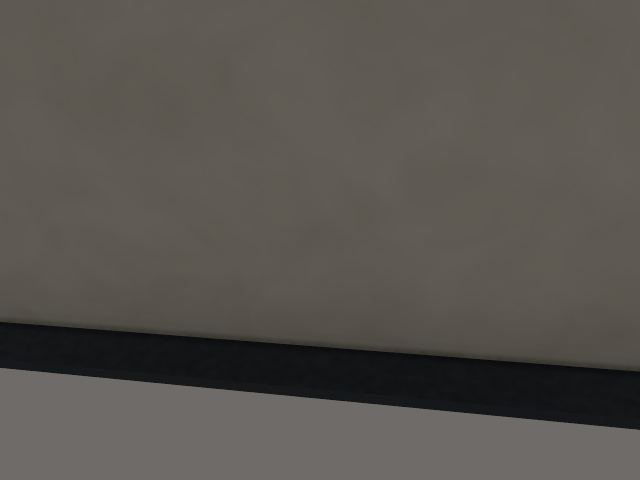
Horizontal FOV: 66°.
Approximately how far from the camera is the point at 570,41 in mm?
1167

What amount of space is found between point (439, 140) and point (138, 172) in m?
0.942

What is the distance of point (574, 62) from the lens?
1190mm

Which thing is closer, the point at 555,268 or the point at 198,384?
the point at 555,268

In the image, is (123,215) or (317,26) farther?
(123,215)

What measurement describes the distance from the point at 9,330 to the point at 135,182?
101.8 centimetres

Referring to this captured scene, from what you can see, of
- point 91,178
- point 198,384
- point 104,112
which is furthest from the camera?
point 198,384

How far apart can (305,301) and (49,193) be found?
959 millimetres

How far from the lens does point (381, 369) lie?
5.753 feet

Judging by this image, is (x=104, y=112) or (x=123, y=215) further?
(x=123, y=215)

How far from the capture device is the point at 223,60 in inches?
52.49

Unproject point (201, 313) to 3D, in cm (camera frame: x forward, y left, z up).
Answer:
(187.8, 45.4, -28.1)

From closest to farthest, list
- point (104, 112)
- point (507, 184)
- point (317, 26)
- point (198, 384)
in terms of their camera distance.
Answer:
point (317, 26), point (507, 184), point (104, 112), point (198, 384)

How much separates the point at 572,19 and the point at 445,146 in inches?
16.20

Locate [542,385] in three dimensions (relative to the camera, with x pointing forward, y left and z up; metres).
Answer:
(1.649, -0.748, -0.489)

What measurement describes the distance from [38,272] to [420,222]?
57.92 inches

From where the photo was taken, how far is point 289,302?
69.70 inches

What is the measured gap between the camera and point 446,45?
1218 mm

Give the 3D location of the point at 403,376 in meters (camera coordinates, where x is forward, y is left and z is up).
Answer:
(1.720, -0.293, -0.479)

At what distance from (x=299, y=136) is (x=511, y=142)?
0.584 metres

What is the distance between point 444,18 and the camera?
1186 millimetres

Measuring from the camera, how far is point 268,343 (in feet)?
6.235

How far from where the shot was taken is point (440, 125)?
1.329 m
